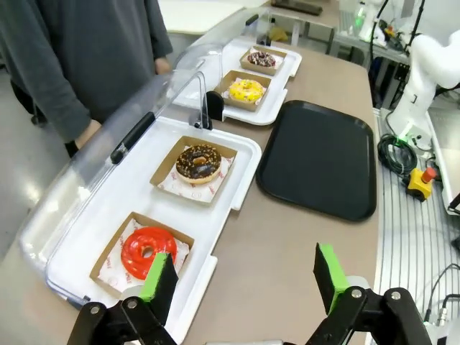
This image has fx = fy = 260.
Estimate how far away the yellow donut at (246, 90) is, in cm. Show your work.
Physical size ≈ 9.2 cm
Edge pixels: (229, 87), (262, 94)
Apparent size = sqrt((262 - 229)^2 + (94 - 87)^2) = 34 px
Depth = focal length * physical size / apparent size = 260 * 9.2 / 34 = 70.4 cm
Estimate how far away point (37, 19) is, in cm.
36.1
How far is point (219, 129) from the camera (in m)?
0.628
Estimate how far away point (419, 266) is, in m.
0.539
